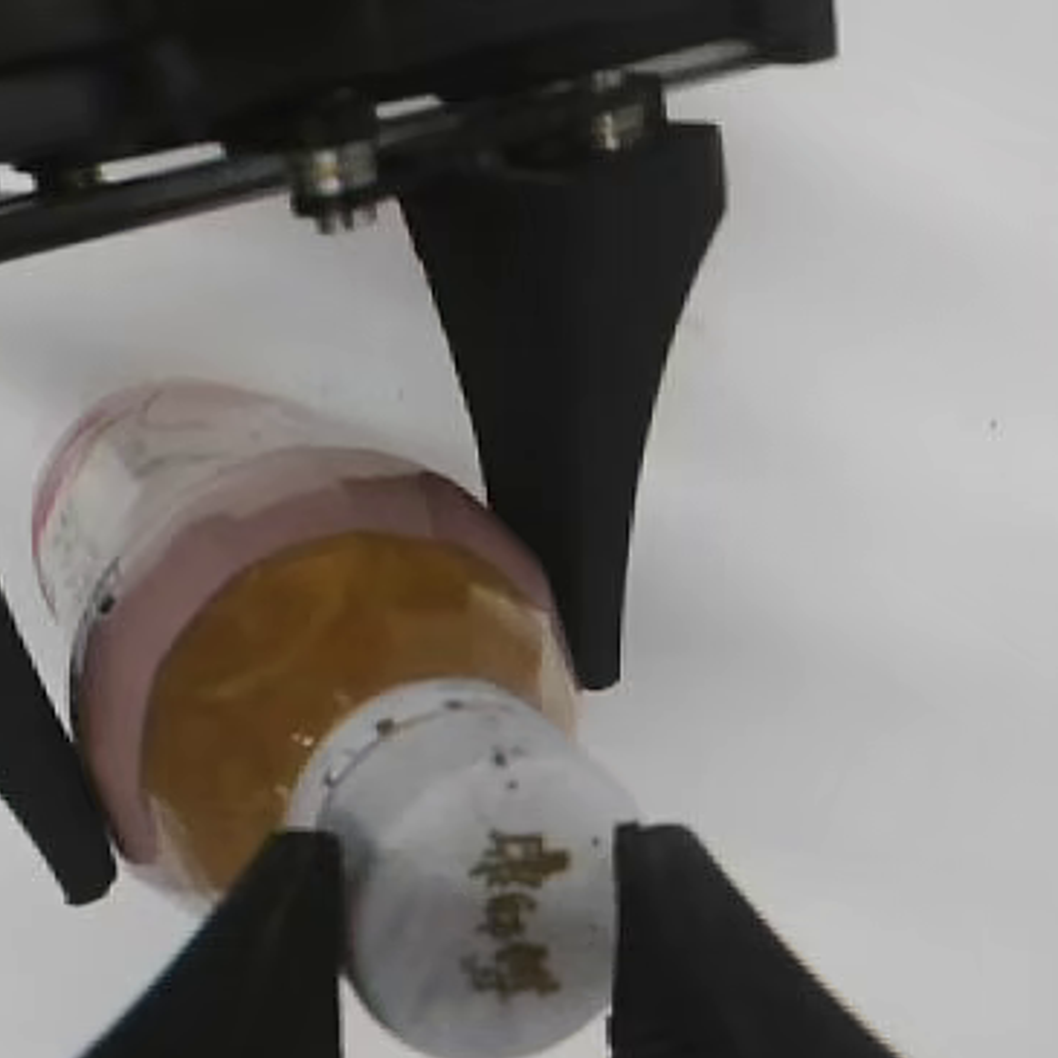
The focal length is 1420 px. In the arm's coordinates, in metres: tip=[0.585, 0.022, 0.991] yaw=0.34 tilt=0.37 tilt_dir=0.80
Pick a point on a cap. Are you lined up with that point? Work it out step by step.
Cap: at (479, 894)
Going straight down, the gripper lands at: (490, 940)
Error right in the image ≈ -0.001 m
Error up in the image ≈ 0.005 m
Image right, in the arm's axes = (cos(yaw), sin(yaw)) = (cos(0.34), sin(0.34)) = (0.943, 0.333)
Image up, in the arm's axes = (-sin(yaw), cos(yaw)) = (-0.333, 0.943)
Move = error right × image right + error up × image up = -0.001 × (0.943, 0.333) + 0.005 × (-0.333, 0.943) = (-0.003, 0.004) m
Target = tip + move = (0.585, 0.022) + (-0.003, 0.004) = (0.582, 0.026) m
Length of the move = √((-0.003)² + 0.004²) = 0.005 m
Lined up (within 0.02 m)? 0.005 < 0.02, so yes
